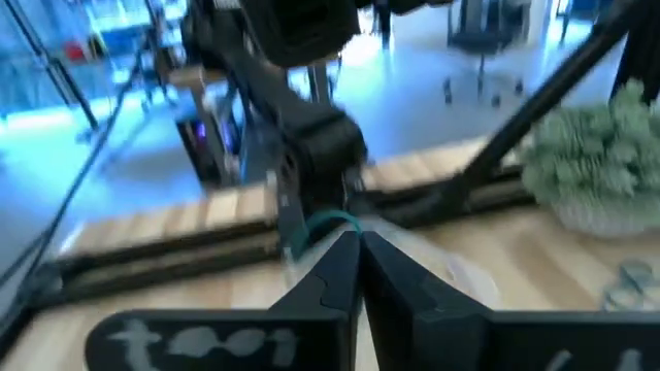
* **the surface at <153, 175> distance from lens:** 8.6 ft
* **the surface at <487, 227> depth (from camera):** 1.3 ft
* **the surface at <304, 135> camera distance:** 1.1 ft
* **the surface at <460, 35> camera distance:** 10.2 ft
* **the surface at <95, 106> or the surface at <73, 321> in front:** The surface at <73, 321>
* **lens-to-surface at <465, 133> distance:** 8.2 ft
